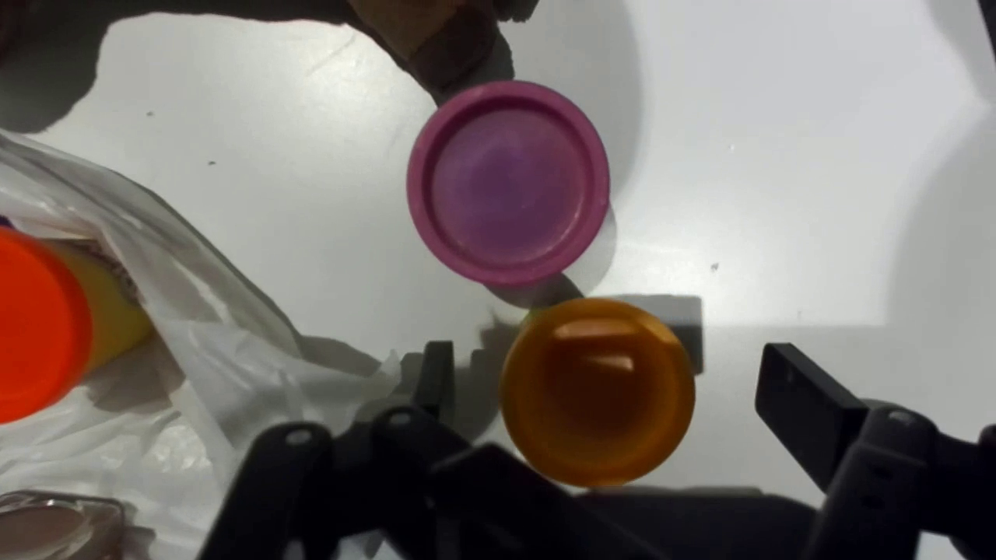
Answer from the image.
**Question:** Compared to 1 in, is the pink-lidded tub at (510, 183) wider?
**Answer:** yes

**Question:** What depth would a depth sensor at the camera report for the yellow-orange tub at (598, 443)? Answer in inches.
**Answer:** 6.0 in

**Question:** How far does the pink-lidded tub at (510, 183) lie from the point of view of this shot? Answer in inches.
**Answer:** 5.7 in

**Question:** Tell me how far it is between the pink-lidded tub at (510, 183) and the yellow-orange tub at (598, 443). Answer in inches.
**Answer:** 2.9 in

